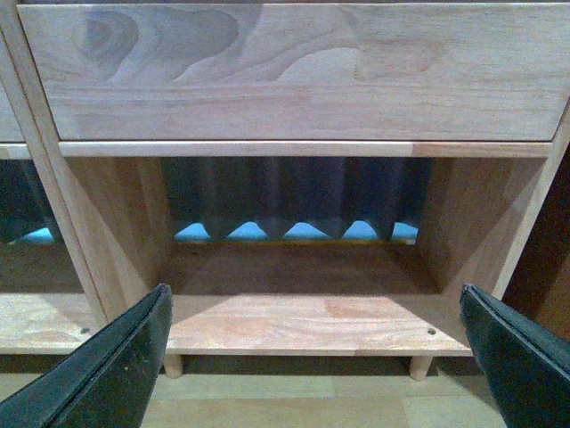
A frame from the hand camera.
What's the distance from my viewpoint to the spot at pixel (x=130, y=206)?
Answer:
56.5 centimetres
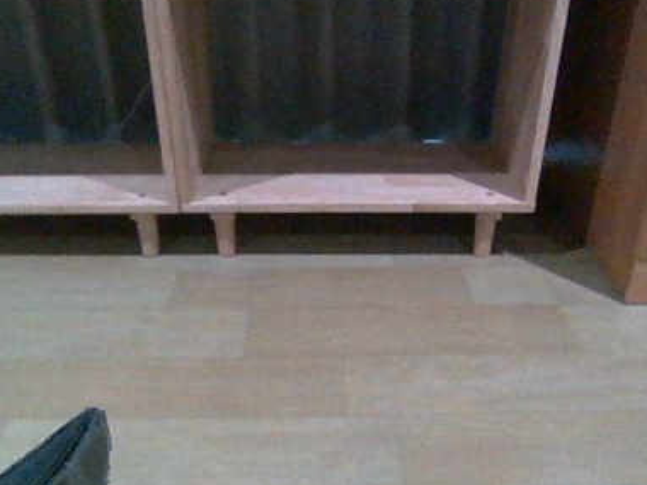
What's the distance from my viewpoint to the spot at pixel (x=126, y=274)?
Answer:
113.7 centimetres
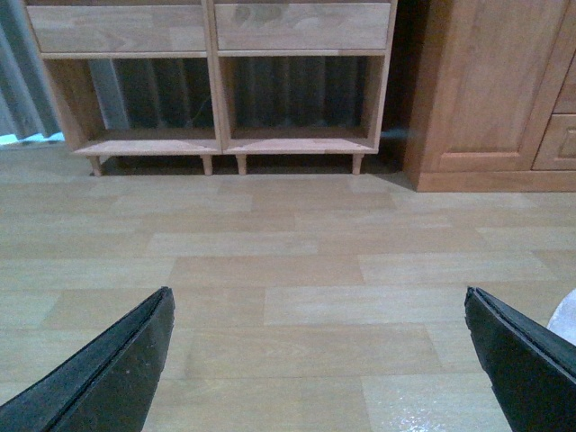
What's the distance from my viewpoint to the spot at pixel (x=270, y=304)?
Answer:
81.8 centimetres
